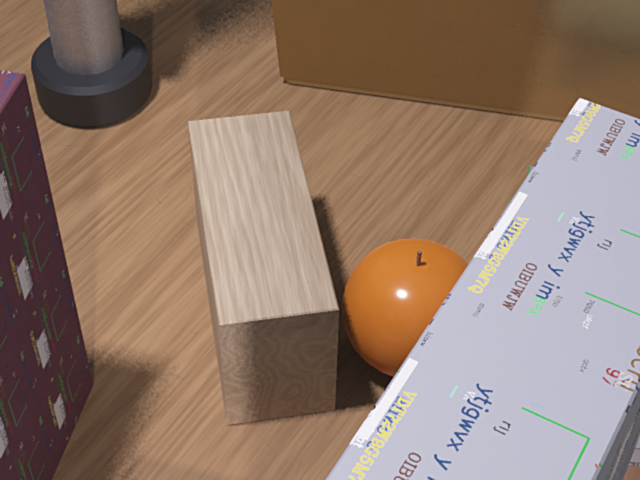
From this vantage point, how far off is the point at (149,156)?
Roughly 76.3 cm
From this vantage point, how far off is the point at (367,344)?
Roughly 60.3 cm
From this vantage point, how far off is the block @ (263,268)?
Roughly 57.8 cm
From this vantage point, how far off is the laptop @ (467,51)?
Roughly 74.5 cm
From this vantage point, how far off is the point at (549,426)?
Roughly 26.3 cm
